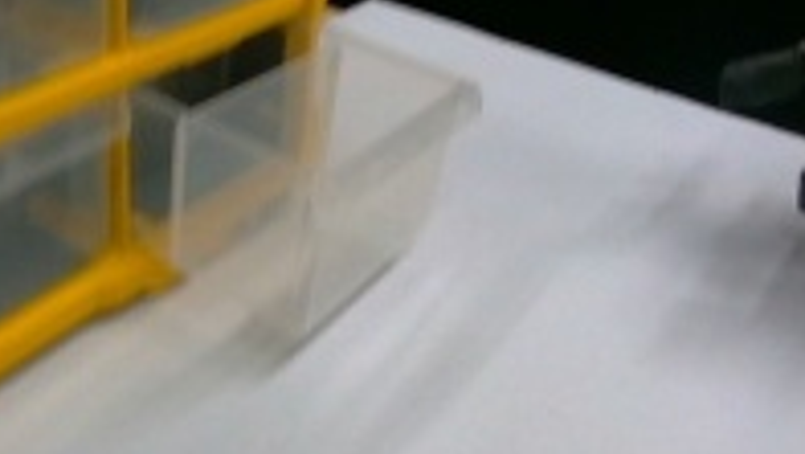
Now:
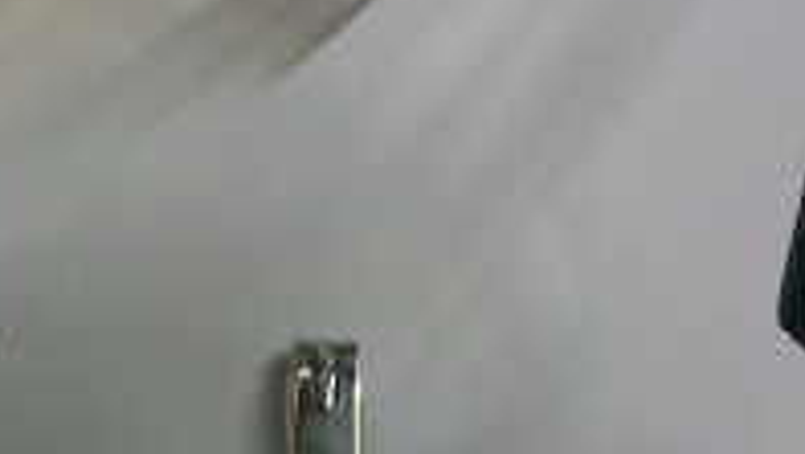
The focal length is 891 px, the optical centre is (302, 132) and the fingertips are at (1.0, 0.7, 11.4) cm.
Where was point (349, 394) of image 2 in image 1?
out of view
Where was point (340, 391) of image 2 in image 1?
out of view
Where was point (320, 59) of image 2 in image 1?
[284, 372]
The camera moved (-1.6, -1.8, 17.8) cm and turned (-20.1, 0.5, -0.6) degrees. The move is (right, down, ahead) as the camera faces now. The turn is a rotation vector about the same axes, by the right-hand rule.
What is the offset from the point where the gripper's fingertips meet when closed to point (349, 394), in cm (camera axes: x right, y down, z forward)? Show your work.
In image 1: out of view, so can't triangulate
Depth ≈ 14.5 cm
Right of the camera = (x − centre x) × depth ÷ focal length = (349 − 302) × 14.5 ÷ 891 = 0.8 cm
Down from the camera = (y − centre y) × depth ÷ focal length = (394 − 132) × 14.5 ÷ 891 = 4.3 cm
Offset = (right, down, depth) − fingertips = (0.8, 4.3, 14.5) − (1.0, 0.7, 11.4) = (-0.2, 3.6, 3.1) cm
Is that point where the fingertips would close? no
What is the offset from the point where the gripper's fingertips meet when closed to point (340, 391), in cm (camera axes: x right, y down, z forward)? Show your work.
In image 1: out of view, so can't triangulate
Depth ≈ 14.4 cm
Right of the camera = (x − centre x) × depth ÷ focal length = (340 − 302) × 14.4 ÷ 891 = 0.6 cm
Down from the camera = (y − centre y) × depth ÷ focal length = (391 − 132) × 14.4 ÷ 891 = 4.2 cm
Offset = (right, down, depth) − fingertips = (0.6, 4.2, 14.4) − (1.0, 0.7, 11.4) = (-0.4, 3.5, 3.0) cm
Is that point where the fingertips would close? no
